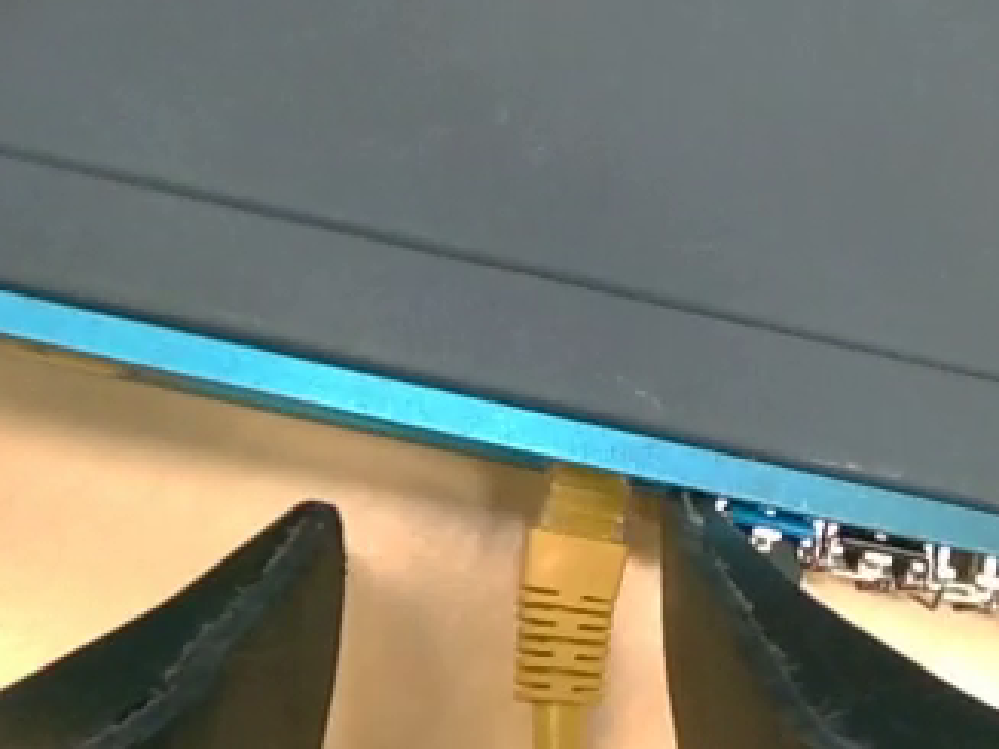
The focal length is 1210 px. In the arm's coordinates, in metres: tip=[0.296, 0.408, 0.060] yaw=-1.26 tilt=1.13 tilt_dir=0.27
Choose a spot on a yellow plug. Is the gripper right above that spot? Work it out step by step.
Yellow plug: at (572, 585)
Going straight down, the gripper lands at: (490, 554)
Offset right in the image ≈ 0.009 m
Offset up in the image ≈ -0.006 m
Image right, in the arm's axes = (cos(yaw), sin(yaw)) = (cos(-1.26), sin(-1.26)) = (0.306, -0.952)
Image up, in the arm's axes = (-sin(yaw), cos(yaw)) = (0.952, 0.306)
Move = offset right × image right + offset up × image up = 0.009 × (0.306, -0.952) + (-0.006) × (0.952, 0.306) = (-0.003, -0.010) m
New position = tip + move = (0.296, 0.408) + (-0.003, -0.010) = (0.293, 0.398) m
Distance to move = √((-0.003)² + (-0.010)²) = 0.010 m
Lined up (within 0.02 m)? 0.010 < 0.02, so yes
